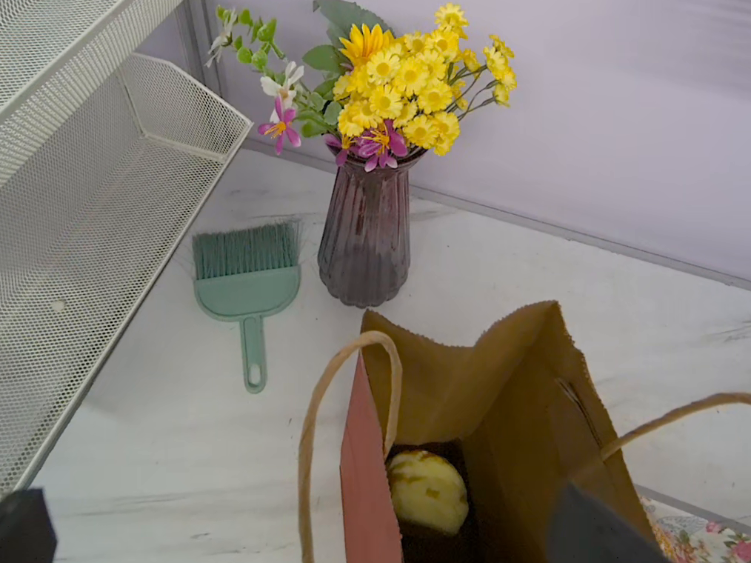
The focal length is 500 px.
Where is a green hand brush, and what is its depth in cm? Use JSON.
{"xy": [249, 263], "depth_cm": 58.8}
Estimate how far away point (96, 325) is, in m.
0.407
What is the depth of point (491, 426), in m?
0.348
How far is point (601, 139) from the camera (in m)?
0.533
